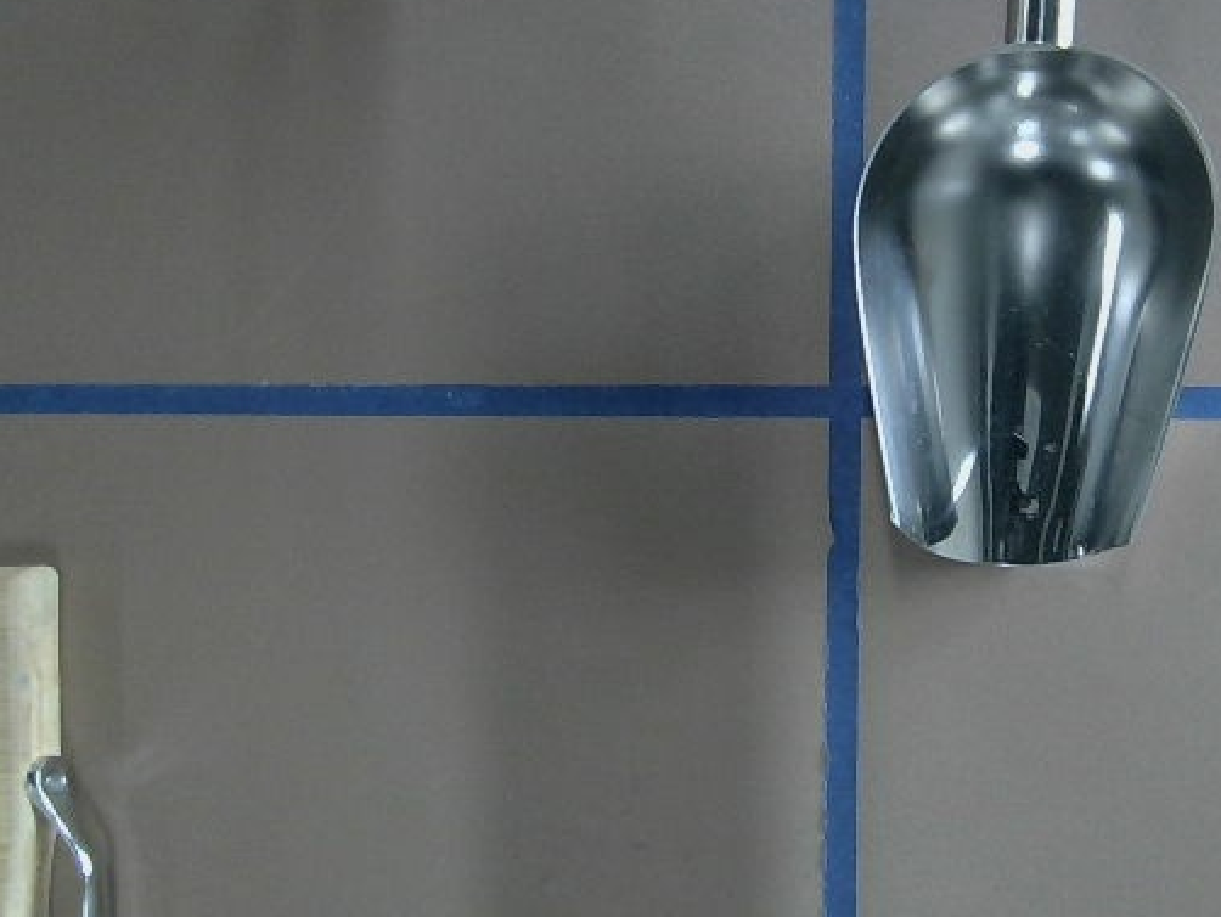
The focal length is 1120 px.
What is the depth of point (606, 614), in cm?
35.6
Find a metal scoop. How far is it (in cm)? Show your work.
Location: (1032, 302)
Edge pixels: (857, 197), (1212, 197)
Size in pixels = 1212 - 857 = 355 px
True size ≈ 9.4 cm
Depth = focal length * true size / size in pixels = 1120 * 9.4 / 355 = 29.7 cm
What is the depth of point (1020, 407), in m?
0.319
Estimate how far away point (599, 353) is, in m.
0.359
